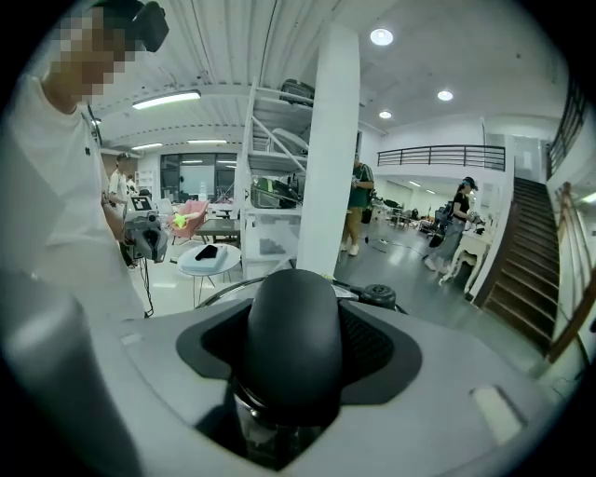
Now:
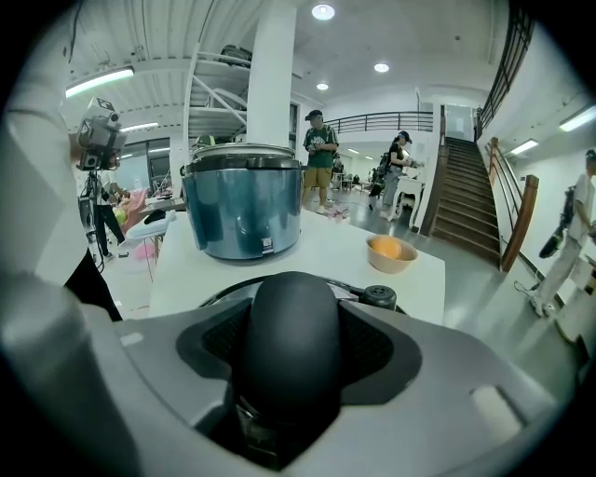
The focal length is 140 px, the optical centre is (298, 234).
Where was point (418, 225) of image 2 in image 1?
[474, 293]
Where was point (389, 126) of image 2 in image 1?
[454, 160]
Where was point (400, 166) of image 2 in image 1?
[463, 219]
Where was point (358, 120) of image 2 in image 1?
[422, 152]
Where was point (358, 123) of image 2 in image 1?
[422, 155]
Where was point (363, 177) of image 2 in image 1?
[423, 212]
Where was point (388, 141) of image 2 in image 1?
[452, 178]
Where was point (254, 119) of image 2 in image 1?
[314, 171]
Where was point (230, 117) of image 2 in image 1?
[290, 160]
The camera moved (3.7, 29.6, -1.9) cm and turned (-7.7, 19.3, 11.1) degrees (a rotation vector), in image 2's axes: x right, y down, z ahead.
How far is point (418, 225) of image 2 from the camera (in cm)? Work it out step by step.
Same point in image 1: (474, 293)
Lens distortion: too large to triangulate
Depth ≈ 170.9 cm
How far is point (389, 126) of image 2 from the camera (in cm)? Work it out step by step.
Same point in image 1: (454, 160)
Lens distortion: too large to triangulate
Depth ≈ 424.0 cm
